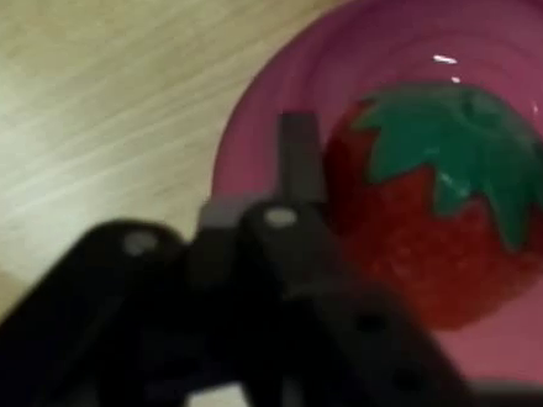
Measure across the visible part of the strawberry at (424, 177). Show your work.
True size: about 4.3 cm
Edges: (347, 111), (538, 276)
Size in pixels = sqrt((538 - 347)^2 + (276 - 111)^2) = 252 px
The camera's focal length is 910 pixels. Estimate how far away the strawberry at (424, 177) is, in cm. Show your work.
Depth = focal length * true size / size in pixels = 910 * 4.3 / 252 = 15.5 cm
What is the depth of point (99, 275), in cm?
10.8
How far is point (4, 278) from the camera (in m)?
0.28
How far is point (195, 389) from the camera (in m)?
0.12
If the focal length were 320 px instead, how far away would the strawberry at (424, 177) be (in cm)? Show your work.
Depth = focal length * true size / size in pixels = 320 * 4.3 / 252 = 5.5 cm
